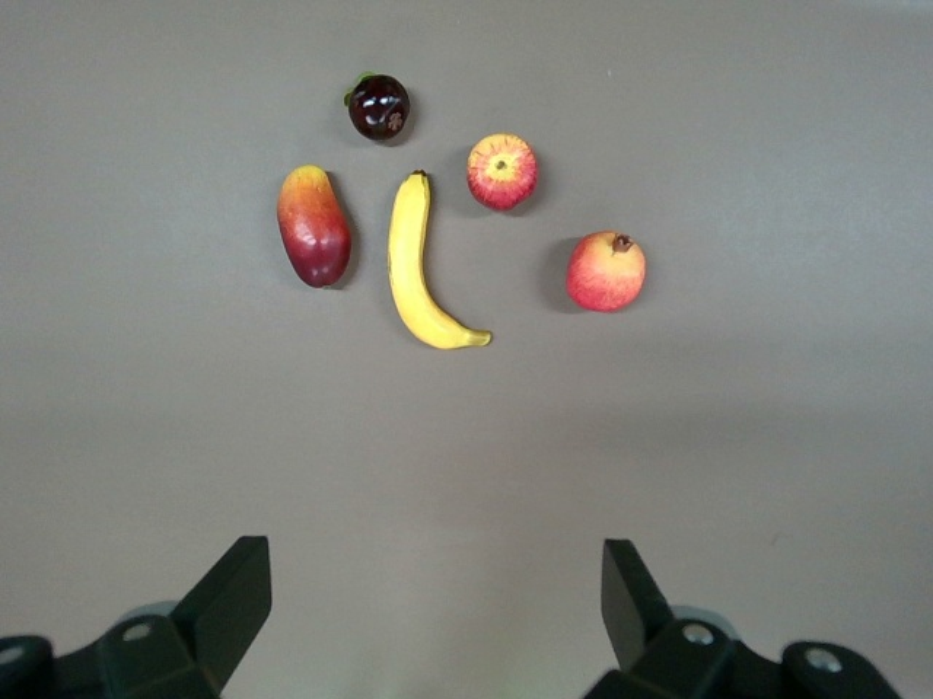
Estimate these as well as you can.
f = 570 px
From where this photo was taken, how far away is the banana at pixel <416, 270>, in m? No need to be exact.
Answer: 0.57 meters.
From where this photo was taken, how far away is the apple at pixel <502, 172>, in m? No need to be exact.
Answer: 0.53 meters.
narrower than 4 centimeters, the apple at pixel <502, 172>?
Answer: No.
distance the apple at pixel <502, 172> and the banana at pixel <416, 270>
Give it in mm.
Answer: 128 millimeters.
